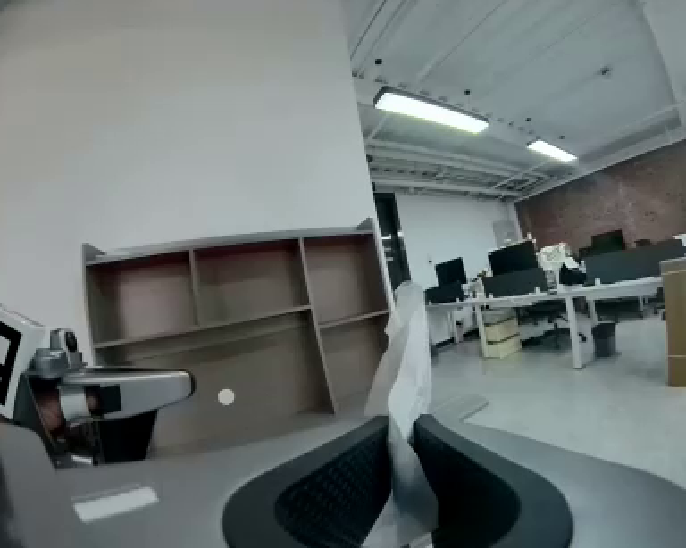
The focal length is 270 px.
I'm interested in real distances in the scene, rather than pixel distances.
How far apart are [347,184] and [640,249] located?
2.18 metres

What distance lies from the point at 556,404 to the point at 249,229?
2194 millimetres

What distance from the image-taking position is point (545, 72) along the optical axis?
6.188 ft

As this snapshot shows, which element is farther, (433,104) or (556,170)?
(556,170)

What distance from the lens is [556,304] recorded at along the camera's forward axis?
260.4 cm

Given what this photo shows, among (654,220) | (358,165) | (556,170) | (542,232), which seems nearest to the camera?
(358,165)

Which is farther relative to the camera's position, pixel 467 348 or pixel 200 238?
pixel 467 348

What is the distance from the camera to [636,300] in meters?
2.72

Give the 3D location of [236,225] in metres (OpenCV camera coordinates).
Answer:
(-0.363, -0.163, 0.925)

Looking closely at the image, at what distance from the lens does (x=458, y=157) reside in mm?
3570

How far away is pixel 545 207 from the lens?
4426 mm

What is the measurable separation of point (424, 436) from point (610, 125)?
5053 millimetres

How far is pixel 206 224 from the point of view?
894 millimetres

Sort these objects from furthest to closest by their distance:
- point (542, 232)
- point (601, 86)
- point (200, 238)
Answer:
point (542, 232), point (601, 86), point (200, 238)

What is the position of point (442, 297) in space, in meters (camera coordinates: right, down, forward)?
(1.429, 0.335, 3.738)

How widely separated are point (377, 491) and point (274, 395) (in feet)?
2.81

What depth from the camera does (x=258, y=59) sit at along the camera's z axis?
1.05 m

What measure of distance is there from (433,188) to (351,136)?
12.617ft

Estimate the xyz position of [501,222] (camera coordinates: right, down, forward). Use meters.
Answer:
(3.189, -1.121, 4.892)

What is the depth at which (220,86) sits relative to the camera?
98.2cm

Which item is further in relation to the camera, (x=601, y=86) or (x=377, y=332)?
(x=601, y=86)

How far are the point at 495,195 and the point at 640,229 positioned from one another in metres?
2.91

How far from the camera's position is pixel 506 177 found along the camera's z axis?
4391 millimetres
